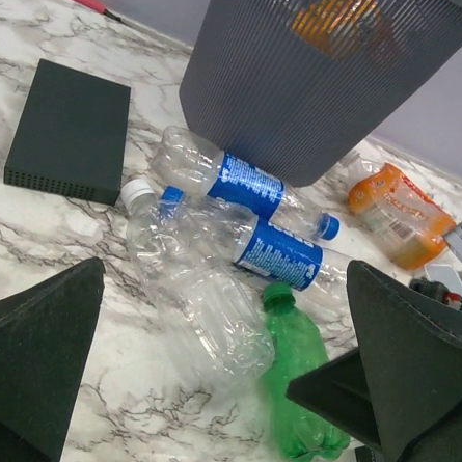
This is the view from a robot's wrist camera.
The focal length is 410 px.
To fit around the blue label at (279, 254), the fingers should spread 4.8 cm.
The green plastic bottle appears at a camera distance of 29.9 cm.
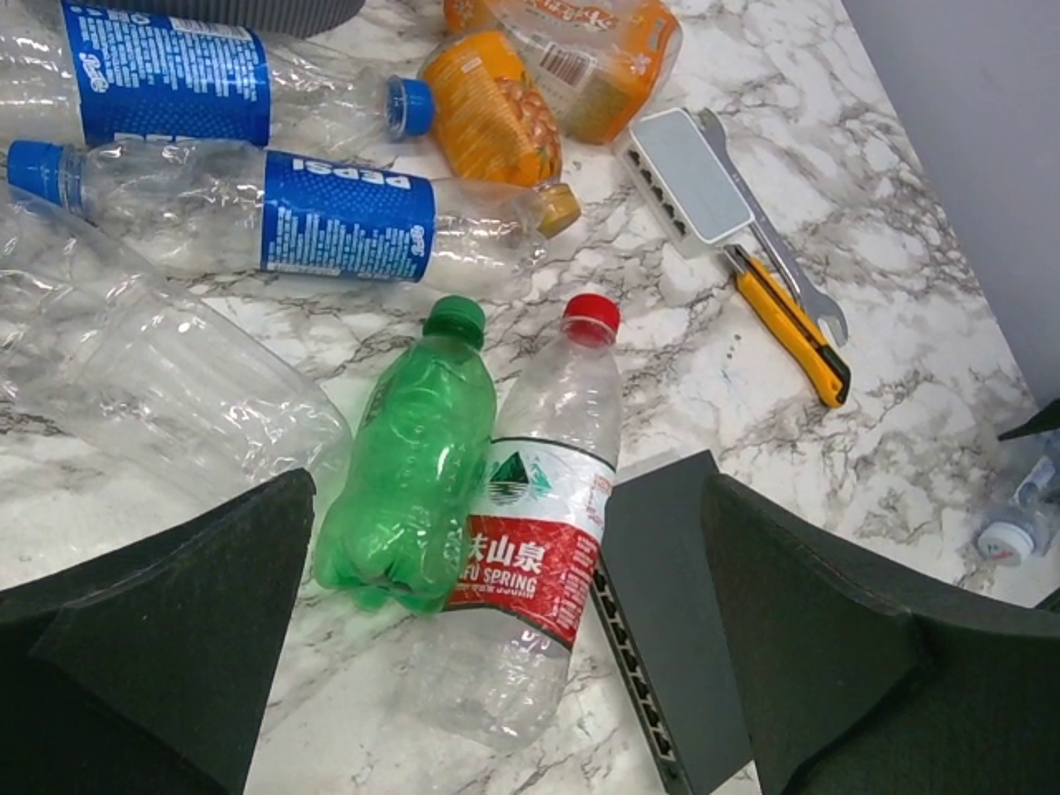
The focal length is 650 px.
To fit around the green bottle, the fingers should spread 5.7 cm.
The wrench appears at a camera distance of 51.4 cm.
